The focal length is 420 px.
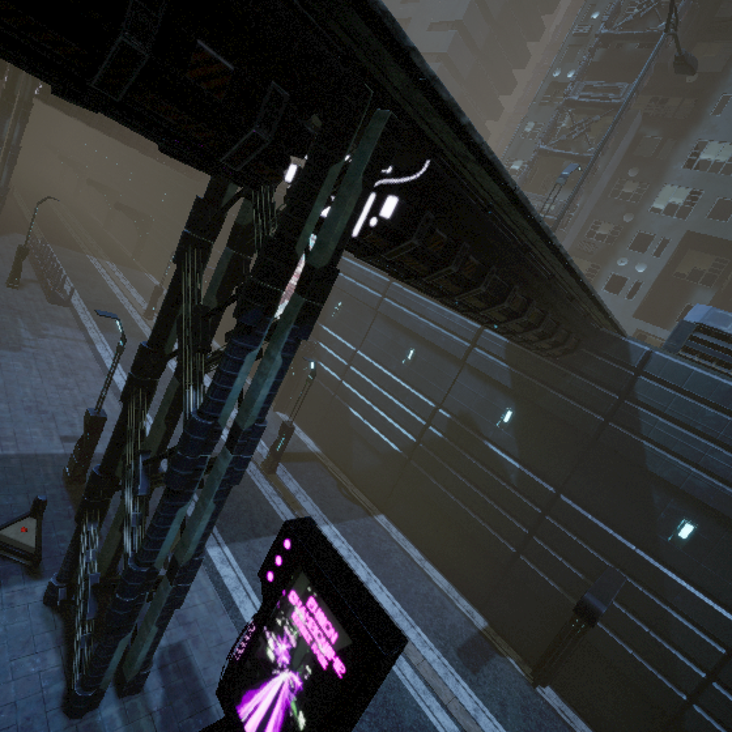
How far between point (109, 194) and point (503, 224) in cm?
5570

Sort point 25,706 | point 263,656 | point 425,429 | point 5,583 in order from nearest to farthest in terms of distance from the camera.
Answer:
1. point 263,656
2. point 25,706
3. point 5,583
4. point 425,429

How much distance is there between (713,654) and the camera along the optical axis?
1216 centimetres

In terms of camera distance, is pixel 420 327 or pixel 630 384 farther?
pixel 420 327

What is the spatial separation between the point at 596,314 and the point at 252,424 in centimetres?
1234

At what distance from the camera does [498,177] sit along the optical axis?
6605mm

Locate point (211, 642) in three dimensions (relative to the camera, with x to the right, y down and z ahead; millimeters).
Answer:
(-3903, 6966, 10461)

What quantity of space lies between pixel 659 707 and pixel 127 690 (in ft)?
49.7

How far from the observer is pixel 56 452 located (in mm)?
13894

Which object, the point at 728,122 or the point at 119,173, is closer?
the point at 728,122

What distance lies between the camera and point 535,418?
16549mm

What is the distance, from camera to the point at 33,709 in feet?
25.3

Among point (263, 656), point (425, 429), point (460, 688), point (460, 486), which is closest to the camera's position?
point (263, 656)

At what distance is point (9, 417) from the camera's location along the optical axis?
14.4m

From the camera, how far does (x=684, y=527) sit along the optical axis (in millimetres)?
13078

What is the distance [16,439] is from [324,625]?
13.5 meters

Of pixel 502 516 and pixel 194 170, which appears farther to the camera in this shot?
pixel 194 170

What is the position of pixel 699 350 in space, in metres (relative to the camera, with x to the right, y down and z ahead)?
(11.00, -0.49, 13.81)

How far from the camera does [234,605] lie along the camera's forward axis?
11.7 m

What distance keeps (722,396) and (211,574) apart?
1646cm

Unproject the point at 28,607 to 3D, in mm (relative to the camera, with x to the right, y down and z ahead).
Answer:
(-7529, 5374, 9246)

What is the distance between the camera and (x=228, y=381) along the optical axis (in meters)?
6.49

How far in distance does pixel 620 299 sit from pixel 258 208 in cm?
2845
